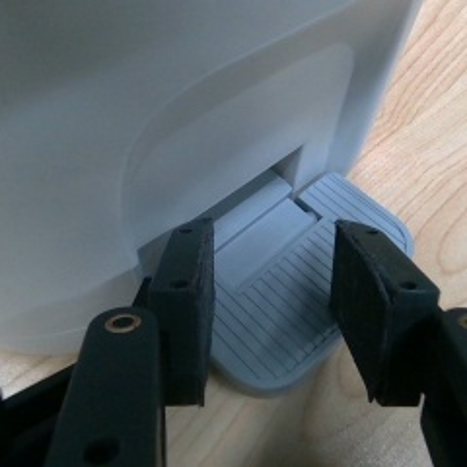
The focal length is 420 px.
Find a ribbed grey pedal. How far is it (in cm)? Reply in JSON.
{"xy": [275, 325], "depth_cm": 9.8}
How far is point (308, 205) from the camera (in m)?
0.12
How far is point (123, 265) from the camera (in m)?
0.08
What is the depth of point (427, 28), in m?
0.21
